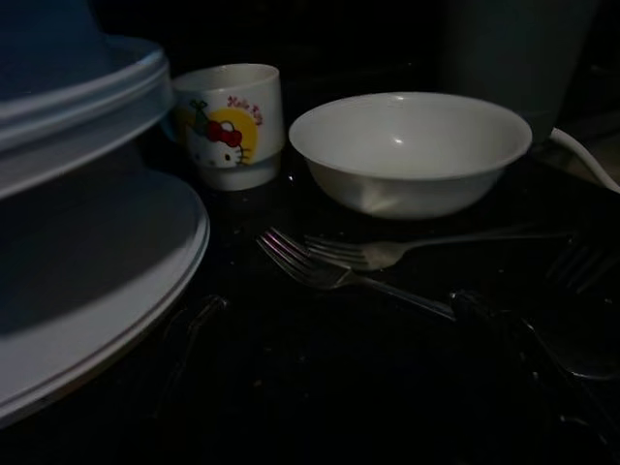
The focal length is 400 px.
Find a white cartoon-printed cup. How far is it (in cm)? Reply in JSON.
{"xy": [227, 111], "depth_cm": 26.8}
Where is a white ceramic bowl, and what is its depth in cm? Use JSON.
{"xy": [408, 155], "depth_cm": 31.0}
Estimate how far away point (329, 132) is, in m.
0.299
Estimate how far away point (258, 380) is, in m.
0.174
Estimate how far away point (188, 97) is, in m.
0.264
